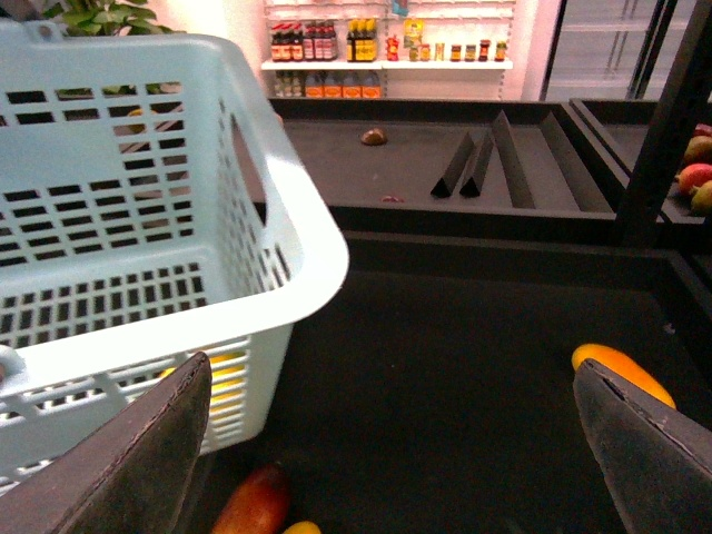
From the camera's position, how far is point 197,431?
9.2 cm

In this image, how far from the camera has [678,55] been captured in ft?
2.013

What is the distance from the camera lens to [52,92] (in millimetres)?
317

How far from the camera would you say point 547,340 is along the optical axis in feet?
2.170

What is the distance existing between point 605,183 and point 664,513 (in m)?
1.040

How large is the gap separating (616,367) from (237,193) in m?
0.498

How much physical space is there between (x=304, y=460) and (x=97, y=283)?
294 mm

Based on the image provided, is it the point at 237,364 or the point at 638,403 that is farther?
the point at 237,364

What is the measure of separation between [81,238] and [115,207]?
47 mm

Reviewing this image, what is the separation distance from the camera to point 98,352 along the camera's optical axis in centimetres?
16.4

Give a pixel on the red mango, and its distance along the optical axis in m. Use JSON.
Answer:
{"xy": [258, 503], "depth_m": 0.428}

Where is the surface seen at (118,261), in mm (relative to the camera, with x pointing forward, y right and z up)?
(423, -229, 10)

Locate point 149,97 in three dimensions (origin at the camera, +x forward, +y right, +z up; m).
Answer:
(0.334, -0.157, 0.133)

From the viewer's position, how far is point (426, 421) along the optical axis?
556mm

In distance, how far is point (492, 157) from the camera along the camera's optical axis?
1166 millimetres

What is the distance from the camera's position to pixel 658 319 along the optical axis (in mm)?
693

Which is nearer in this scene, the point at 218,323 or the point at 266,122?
the point at 218,323

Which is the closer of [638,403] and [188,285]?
[638,403]
